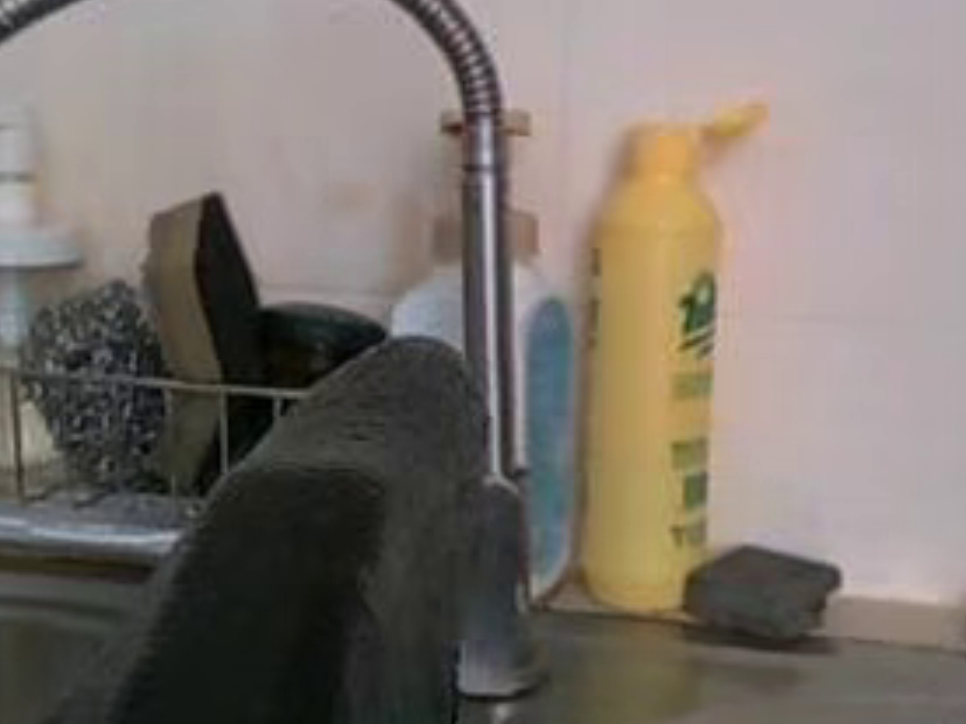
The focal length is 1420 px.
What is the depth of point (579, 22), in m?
0.591
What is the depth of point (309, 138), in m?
0.614
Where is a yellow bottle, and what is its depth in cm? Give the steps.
Position in the image: (656, 358)
Edges: (621, 611), (684, 122)
Size in the image = √((684 − 621)² + (611 − 122)²) = 493 px
True size ≈ 19.4 cm
Depth = focal length × true size / size in the image = 1420 × 19.4 / 493 = 55.9 cm
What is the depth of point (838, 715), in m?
0.483
